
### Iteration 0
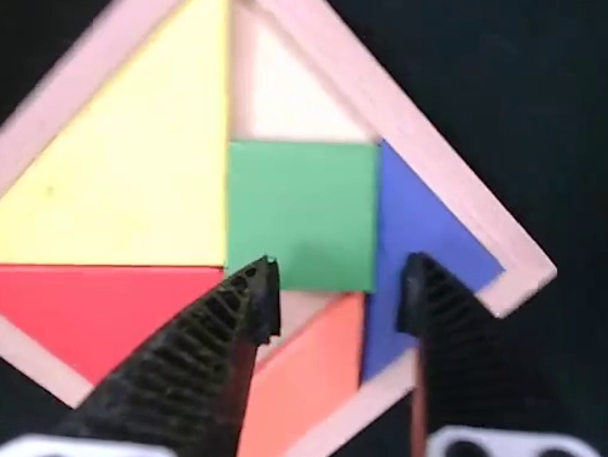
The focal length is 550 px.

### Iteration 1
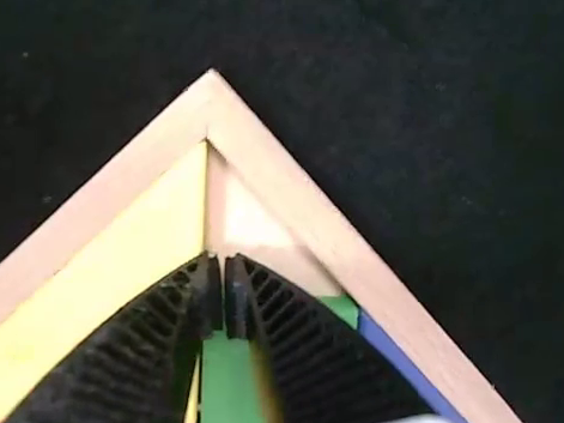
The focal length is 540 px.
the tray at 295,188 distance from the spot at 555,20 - 69 mm.
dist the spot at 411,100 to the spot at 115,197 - 70 mm.
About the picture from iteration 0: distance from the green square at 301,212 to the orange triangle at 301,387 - 55 mm.

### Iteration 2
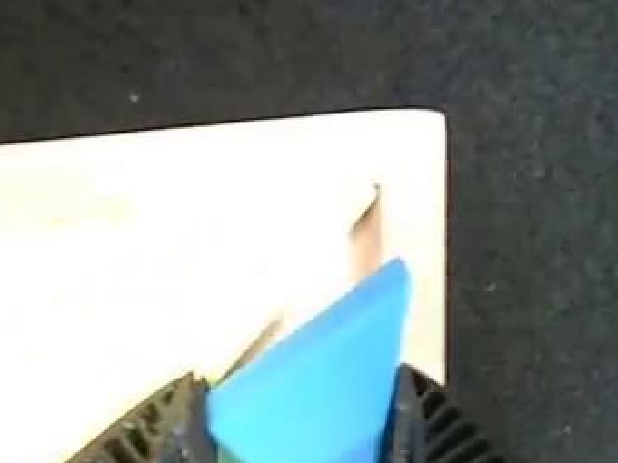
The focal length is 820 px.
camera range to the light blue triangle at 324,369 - 115 mm.
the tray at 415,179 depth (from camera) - 134 mm.
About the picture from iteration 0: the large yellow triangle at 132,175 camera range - 138 mm.
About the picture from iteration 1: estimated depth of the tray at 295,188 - 125 mm.
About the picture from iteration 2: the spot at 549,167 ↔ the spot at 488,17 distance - 28 mm.
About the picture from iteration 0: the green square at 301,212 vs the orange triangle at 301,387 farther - The orange triangle.
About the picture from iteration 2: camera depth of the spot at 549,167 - 144 mm.
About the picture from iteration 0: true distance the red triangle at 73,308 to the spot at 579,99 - 143 mm.
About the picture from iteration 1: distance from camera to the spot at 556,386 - 153 mm.
